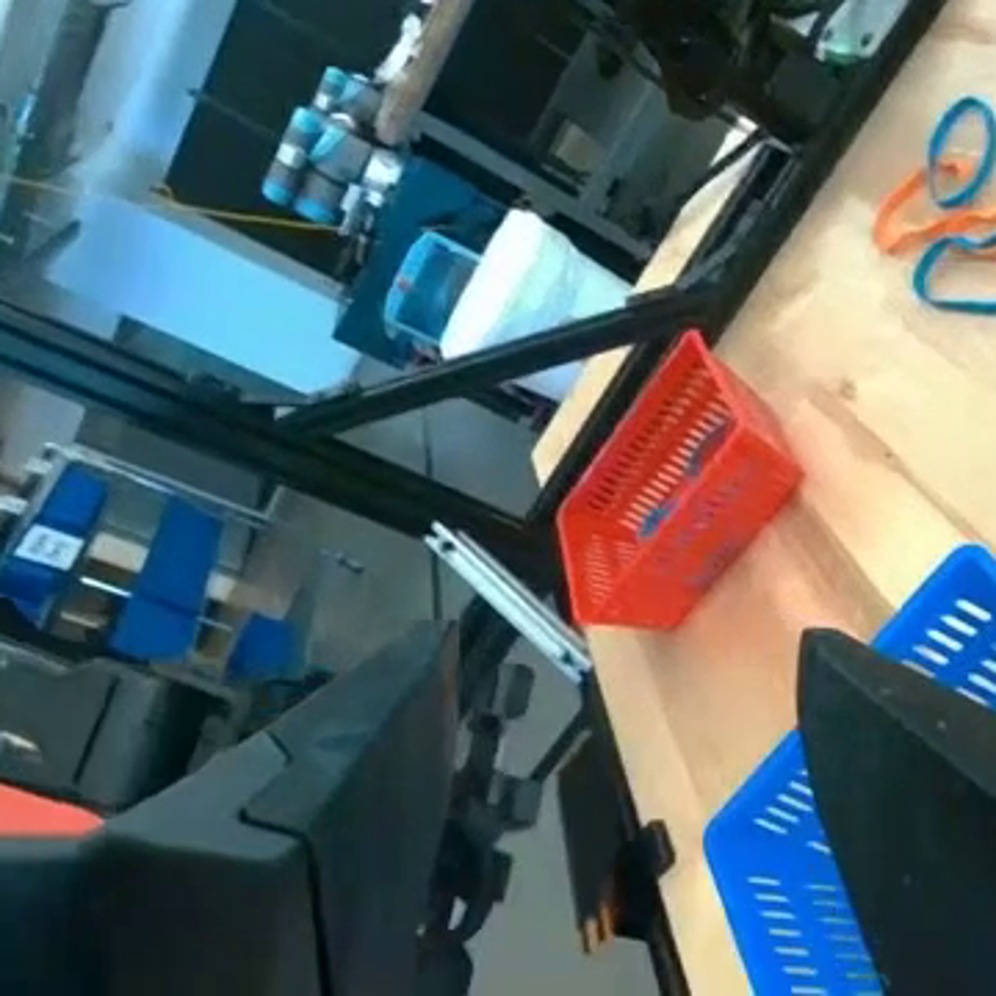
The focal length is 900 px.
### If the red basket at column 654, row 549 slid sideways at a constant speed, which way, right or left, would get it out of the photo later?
left

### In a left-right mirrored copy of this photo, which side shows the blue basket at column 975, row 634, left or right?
left

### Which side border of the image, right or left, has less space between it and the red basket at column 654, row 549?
right

